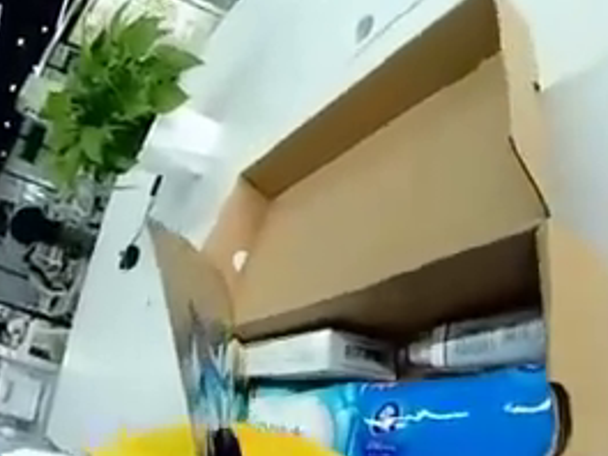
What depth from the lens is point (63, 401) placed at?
54.39 inches

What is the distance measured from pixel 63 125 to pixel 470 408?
2.596 ft

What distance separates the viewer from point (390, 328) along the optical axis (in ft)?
0.998

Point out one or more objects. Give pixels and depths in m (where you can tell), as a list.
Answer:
- box [420,199]: 0.268 m
- green plant [114,88]: 0.764 m
- pouch [199,337]

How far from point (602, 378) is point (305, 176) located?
0.316 m

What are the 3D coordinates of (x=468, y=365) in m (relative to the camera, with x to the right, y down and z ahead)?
(0.094, 0.075, 0.253)

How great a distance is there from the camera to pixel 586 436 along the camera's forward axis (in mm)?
152

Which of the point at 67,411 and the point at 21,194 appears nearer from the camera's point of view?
the point at 67,411

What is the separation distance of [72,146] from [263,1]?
535 mm

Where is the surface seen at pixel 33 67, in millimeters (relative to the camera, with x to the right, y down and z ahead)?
(-3646, -2231, 5667)

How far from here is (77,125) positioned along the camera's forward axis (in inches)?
30.11

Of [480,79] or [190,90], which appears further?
[190,90]

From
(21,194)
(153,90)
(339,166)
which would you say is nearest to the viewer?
(339,166)

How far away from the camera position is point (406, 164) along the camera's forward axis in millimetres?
304

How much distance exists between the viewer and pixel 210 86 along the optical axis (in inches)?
44.84

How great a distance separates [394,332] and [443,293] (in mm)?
70

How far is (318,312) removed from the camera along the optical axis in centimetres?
30.2

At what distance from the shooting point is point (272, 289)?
0.352m
